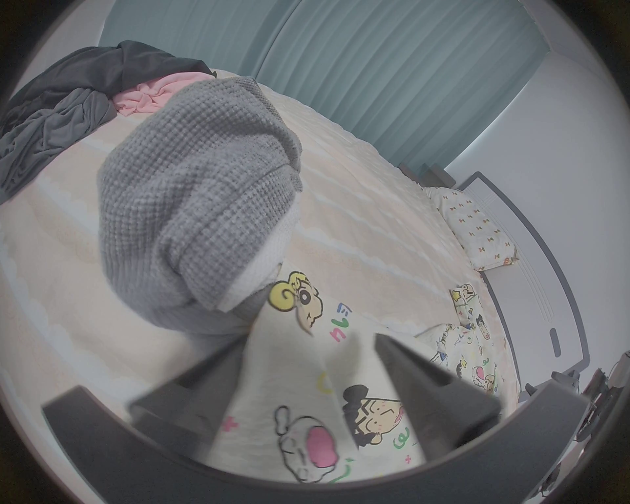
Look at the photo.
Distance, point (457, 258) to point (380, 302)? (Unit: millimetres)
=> 550
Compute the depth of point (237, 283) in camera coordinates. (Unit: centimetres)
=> 6.1
